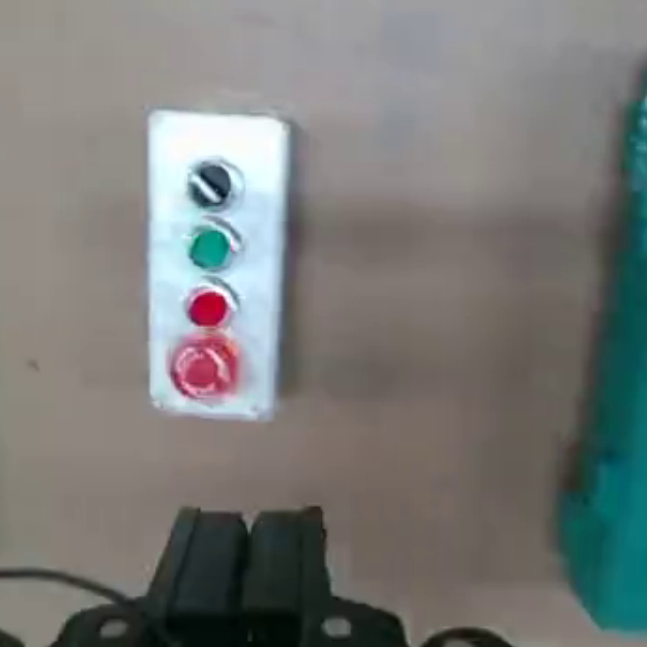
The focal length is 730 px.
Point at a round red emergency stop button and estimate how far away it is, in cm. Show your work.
Location: (205, 362)
Edges: (169, 367), (239, 367)
Size in pixels = 239 − 169 = 70 px
True size ≈ 3.8 cm
Depth = focal length × true size / size in pixels = 730 × 3.8 / 70 = 39.6 cm
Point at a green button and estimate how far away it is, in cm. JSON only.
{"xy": [212, 250], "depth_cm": 38.8}
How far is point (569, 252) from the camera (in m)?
0.447
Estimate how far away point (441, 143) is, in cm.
43.5
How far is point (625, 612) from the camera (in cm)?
43.3
